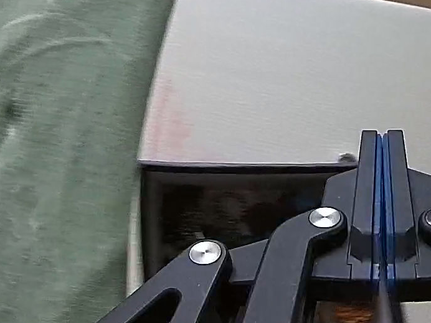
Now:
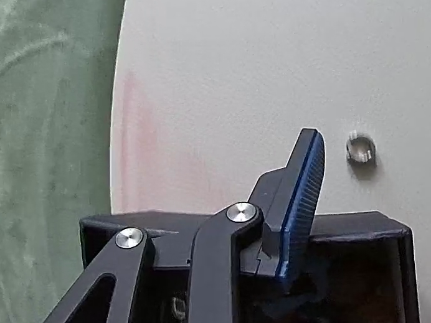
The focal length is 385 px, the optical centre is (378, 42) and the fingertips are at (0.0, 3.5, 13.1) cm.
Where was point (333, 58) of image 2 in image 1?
[331, 98]
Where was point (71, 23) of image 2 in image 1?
[113, 30]
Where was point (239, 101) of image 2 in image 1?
[258, 118]
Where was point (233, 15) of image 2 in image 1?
[257, 53]
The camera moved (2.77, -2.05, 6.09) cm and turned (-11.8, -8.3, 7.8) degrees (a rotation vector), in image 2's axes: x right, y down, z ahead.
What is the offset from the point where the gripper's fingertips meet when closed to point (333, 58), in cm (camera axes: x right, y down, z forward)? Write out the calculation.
In image 1: (331, 98)
Lens distortion: small
Corrected for the turn = (331, 98) rotated by (11.8, 8.3, -7.8) degrees = (390, 20)
Shift in x = 390 − 333 = 57 px
Pixels from centre = 390 − 378 = 12 px
Depth = (focal length × move right − pixels from centre × move ahead) ÷ shift = (385 × 2.77 − 12 × 6.09) ÷ 57 = (1066.45 − 73.08) ÷ 57 = 993.37 ÷ 57 = 17.4 cm
Right of the camera = (x − centre x) × depth ÷ focal length = (333 − 378) × 17.4 ÷ 385 = -2.0 cm
Down from the camera = (y − centre y) × depth ÷ focal length = (58 − 42) × 17.4 ÷ 385 = 0.7 cm
From the fingertips = (right, down, depth) − fingertips = (-2.0, 0.7, 17.4) − (0.0, 3.5, 13.1) = (-2.0, -2.8, 4.3) cm
Is that point where the fingertips would close? no
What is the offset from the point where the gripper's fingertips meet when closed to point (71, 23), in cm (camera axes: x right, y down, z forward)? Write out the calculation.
In image 1: (113, 30)
Lens distortion: too large to triangulate
Depth by eye ≈ 16.2 cm
Right of the camera ≈ -17.0 cm
Down from the camera ≈ -1.0 cm
From the fingertips = (right, down, depth) − fingertips = (-17.0, -1.0, 16.2) − (0.0, 3.5, 13.1) = (-17.0, -4.5, 3.1) cm
Is that point where the fingertips would close? no
